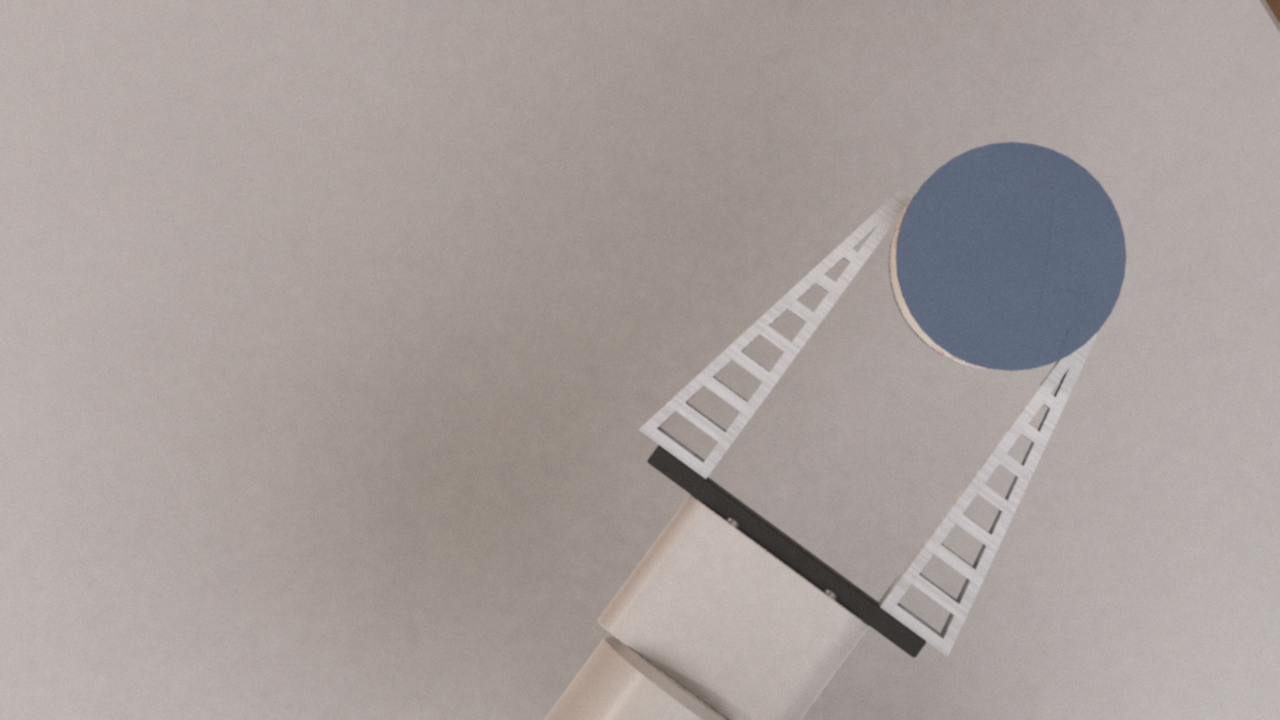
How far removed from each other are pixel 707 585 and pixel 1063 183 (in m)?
0.16

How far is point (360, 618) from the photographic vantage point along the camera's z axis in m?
1.42

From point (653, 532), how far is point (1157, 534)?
0.550 ft

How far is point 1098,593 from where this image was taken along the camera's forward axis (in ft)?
4.63

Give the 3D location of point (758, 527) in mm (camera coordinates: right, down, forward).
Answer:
(33, 47, 1189)

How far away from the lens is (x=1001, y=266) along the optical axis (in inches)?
44.05

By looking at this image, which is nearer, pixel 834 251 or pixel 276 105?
pixel 834 251

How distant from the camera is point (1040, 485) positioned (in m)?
1.41

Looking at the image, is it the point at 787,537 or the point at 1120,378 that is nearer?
the point at 787,537

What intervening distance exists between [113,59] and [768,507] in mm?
270

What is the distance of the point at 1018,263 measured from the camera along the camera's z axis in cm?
111.9

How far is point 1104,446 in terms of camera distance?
1.41 m

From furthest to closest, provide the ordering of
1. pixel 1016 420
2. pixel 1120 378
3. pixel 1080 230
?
pixel 1120 378 > pixel 1016 420 > pixel 1080 230

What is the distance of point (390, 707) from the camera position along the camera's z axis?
4.659 feet

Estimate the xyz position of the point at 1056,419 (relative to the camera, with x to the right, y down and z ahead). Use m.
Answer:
(0.117, 0.017, 1.190)

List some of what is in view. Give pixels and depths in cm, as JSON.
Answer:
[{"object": "bottle", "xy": [1008, 257], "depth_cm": 111.9}]

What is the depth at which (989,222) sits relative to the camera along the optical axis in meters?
1.12

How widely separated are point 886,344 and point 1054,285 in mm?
303
